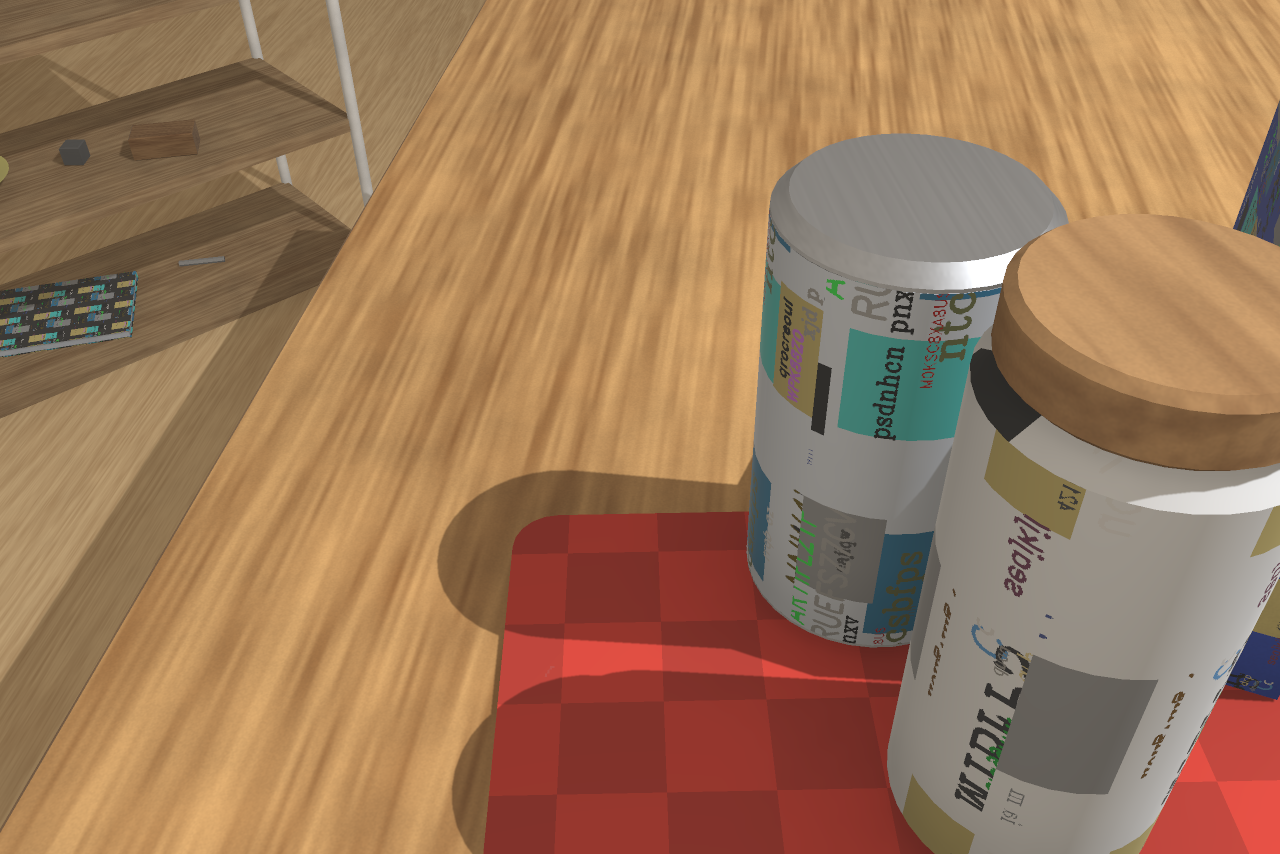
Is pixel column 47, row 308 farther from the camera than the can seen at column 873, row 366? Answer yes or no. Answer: Yes.
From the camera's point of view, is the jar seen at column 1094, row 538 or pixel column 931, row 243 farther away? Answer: Pixel column 931, row 243.
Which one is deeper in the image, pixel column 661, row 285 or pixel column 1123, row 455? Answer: Pixel column 661, row 285.
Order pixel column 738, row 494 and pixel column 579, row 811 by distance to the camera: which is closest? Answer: Pixel column 579, row 811.
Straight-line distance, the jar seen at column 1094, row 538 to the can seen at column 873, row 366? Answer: 75 mm.
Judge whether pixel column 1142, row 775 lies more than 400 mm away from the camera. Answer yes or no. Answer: No.
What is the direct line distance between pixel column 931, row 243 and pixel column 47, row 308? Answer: 1606 mm.
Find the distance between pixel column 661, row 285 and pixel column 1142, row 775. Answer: 276 mm.
